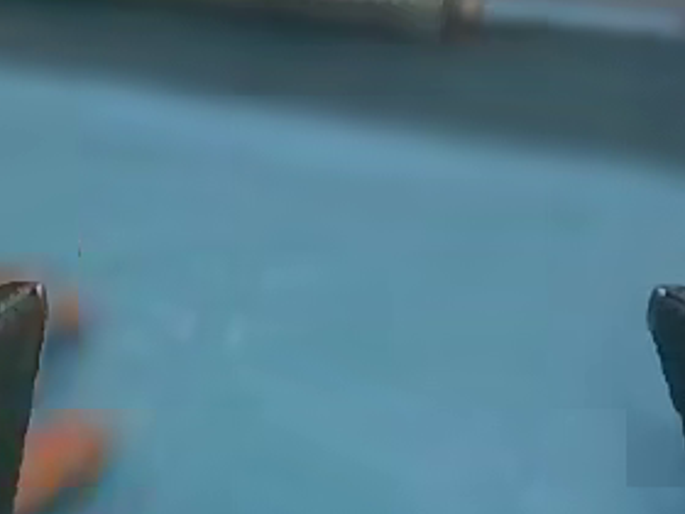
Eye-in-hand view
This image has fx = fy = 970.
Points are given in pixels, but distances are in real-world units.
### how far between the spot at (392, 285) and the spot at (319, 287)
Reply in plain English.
That's roughly 0.030 m.

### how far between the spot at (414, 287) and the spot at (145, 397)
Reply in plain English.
That's roughly 0.124 m.

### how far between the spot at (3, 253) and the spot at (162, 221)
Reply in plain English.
That's roughly 0.071 m.

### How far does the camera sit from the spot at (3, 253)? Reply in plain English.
Its depth is about 0.390 m.

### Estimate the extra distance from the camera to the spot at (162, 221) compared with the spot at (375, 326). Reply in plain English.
0.058 m.

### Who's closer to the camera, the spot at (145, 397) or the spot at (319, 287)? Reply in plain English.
Looks like the spot at (145, 397).

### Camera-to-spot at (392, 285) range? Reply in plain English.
Its depth is about 0.391 m.

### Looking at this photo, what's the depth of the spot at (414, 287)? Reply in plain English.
Depth: 0.390 m.

